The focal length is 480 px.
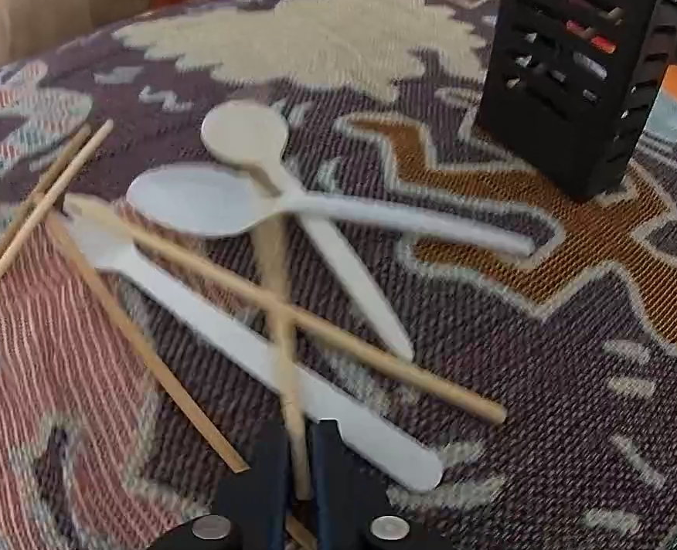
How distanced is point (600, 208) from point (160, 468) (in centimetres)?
21.0

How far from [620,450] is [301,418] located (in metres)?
0.102

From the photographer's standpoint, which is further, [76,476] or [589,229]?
[589,229]

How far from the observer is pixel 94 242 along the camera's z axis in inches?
6.65

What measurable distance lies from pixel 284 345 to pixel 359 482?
0.190 ft

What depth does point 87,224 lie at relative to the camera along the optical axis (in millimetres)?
175

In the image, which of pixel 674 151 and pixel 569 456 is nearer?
pixel 569 456

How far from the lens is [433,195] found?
196 millimetres

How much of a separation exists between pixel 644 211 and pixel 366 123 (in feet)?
0.483

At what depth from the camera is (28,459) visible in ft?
0.382

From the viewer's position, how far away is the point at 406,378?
14.0cm

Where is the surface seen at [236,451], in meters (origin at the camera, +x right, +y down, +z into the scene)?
(-0.028, 0.049, 0.125)

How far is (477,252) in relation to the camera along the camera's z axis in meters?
0.176

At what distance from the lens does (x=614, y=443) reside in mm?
126

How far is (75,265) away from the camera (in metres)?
0.164

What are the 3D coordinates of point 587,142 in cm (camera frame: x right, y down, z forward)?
(10.8, -5.8, 18.1)

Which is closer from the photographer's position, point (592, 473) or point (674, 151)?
point (592, 473)

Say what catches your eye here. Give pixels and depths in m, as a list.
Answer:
- beige spoon [246, 133]: 0.207 m
- white spoon [199, 204]: 0.175 m
- white knife [260, 346]: 0.141 m
- black slotted utensil holder [578, 53]: 0.164 m
